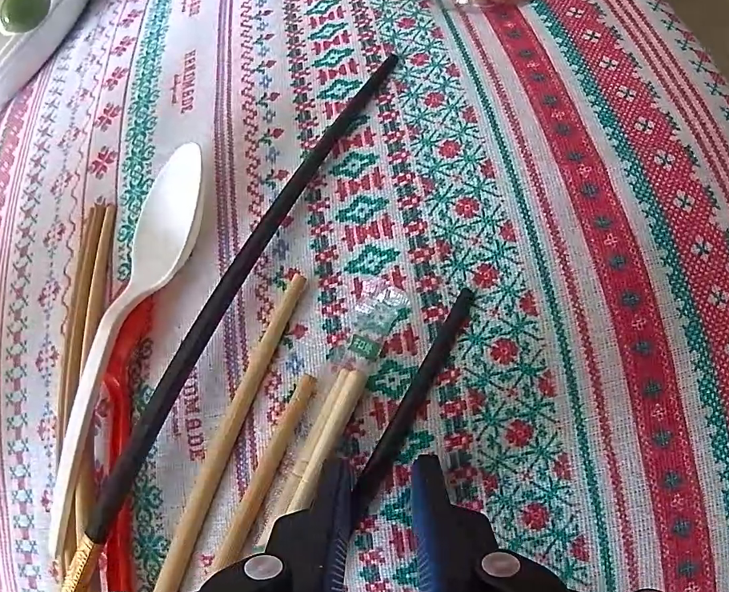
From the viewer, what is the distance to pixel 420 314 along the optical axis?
0.440 ft

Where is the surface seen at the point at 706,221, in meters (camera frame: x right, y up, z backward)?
(0.096, 0.024, -0.114)

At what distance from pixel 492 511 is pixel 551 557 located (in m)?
0.020

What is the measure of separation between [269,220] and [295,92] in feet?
0.190

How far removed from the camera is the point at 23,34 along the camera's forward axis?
22.0cm

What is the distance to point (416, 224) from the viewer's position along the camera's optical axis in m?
0.143

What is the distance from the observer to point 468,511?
96 mm

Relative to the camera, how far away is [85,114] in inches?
8.67

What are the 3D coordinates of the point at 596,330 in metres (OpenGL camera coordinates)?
(0.060, -0.008, -0.117)

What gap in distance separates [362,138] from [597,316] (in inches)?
3.68

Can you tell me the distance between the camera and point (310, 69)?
0.176m

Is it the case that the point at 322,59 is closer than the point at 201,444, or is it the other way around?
the point at 201,444

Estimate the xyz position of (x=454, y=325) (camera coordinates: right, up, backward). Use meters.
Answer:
(0.024, -0.008, -0.129)

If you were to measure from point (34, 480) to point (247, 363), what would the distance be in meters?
0.118

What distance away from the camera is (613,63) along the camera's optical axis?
140mm

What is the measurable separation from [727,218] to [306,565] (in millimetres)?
139

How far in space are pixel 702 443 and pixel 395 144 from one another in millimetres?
126

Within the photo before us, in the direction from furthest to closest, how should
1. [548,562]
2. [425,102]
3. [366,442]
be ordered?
[425,102] → [366,442] → [548,562]

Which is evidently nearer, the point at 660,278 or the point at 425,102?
the point at 660,278

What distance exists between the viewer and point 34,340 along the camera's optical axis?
0.600 ft

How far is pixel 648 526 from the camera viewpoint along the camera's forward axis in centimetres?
9.7

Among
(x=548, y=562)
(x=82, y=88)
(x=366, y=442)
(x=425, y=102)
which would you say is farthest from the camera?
(x=82, y=88)

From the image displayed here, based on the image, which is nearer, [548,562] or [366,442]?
[548,562]
